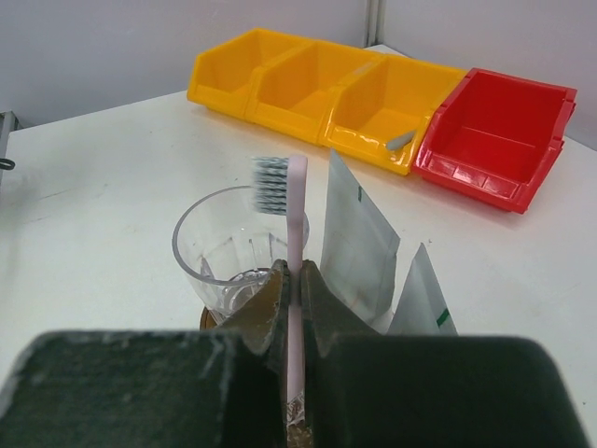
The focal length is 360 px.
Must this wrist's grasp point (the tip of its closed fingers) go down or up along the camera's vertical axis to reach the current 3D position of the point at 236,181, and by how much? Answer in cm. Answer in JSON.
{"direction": "up", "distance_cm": 7.3}

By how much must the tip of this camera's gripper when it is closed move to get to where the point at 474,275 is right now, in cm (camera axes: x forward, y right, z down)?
(18.3, 16.2, 2.8)

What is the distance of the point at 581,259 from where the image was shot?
34.0 centimetres

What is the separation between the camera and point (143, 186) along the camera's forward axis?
445 millimetres

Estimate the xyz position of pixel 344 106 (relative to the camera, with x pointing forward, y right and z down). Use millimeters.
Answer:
(452, 56, -149)

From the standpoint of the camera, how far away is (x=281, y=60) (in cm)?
51.0

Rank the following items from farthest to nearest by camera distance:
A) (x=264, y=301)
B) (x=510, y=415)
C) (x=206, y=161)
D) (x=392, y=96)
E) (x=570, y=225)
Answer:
(x=392, y=96) → (x=206, y=161) → (x=570, y=225) → (x=264, y=301) → (x=510, y=415)

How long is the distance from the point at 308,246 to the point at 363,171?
0.14m

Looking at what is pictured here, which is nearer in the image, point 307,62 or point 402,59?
point 402,59

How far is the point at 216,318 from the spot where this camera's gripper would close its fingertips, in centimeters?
13.4

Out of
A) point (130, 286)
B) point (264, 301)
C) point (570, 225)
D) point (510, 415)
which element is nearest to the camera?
point (510, 415)

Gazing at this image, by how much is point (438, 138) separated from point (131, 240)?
1.165 feet

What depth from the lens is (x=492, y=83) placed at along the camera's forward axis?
447 mm

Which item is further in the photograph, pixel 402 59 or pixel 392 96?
pixel 392 96

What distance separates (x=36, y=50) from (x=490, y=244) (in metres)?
0.71

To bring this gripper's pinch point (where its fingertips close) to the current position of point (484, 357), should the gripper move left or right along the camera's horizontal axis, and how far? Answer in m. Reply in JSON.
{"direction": "right", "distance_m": 0.018}

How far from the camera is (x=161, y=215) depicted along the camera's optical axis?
40.6cm

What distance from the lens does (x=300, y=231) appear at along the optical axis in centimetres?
12.1

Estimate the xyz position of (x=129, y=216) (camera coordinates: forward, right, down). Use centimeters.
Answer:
(40.7, -19.2, -1.2)

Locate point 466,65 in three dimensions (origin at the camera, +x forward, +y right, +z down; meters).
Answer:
(0.632, 0.293, -0.282)

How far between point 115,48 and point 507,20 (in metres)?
0.63

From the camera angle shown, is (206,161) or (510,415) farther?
(206,161)

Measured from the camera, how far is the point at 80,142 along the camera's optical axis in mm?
523

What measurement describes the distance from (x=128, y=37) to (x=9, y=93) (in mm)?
212

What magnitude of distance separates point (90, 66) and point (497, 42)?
674 millimetres

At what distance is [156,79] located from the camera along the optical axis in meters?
0.68

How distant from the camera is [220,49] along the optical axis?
0.56m
